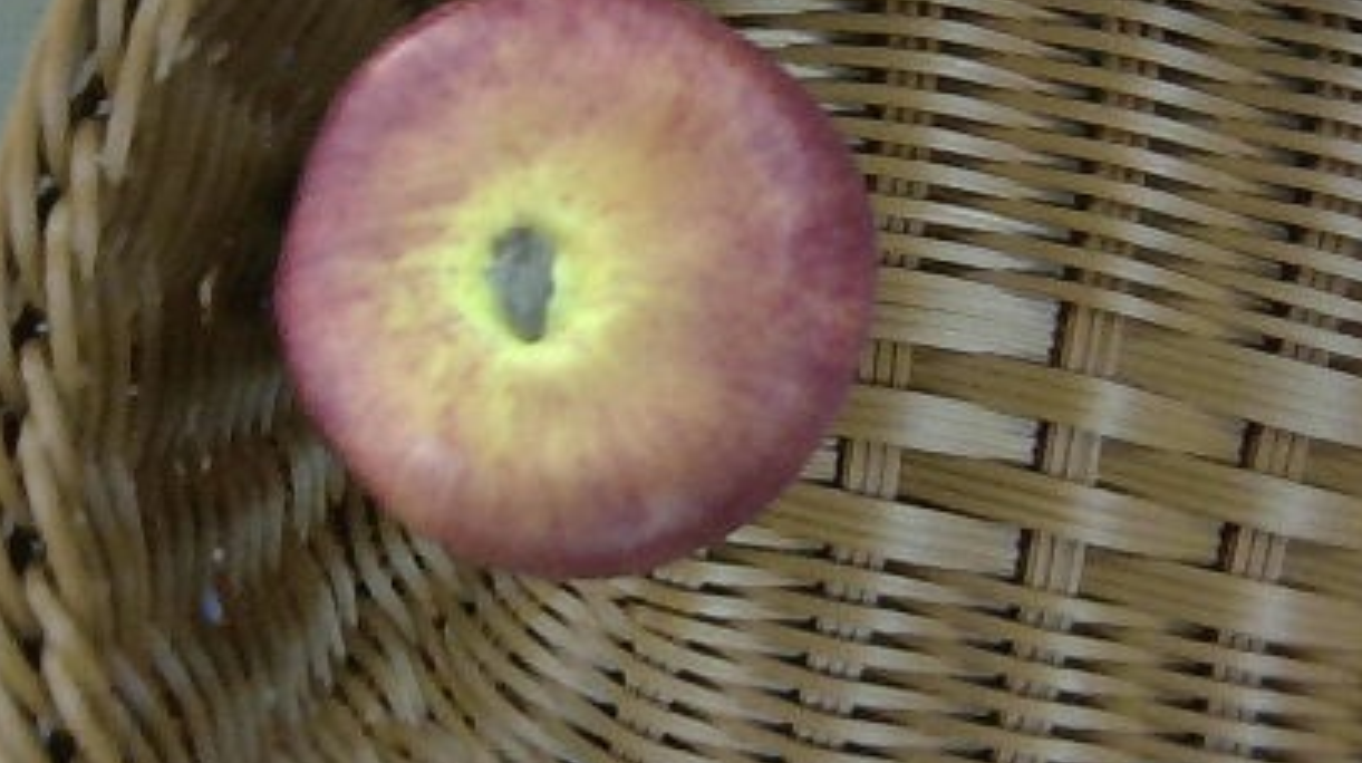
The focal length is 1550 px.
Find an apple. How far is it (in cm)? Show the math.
Pixel: (573, 279)
Opposite edges: (294, 199), (854, 359)
Apparent size = √((854 - 294)² + (359 - 199)²) = 582 px
True size ≈ 6.5 cm
Distance = focal length × true size / apparent size = 1550 × 6.5 / 582 = 17.3 cm
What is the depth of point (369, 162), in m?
0.17
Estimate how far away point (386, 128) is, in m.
0.17
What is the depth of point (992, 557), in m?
0.23
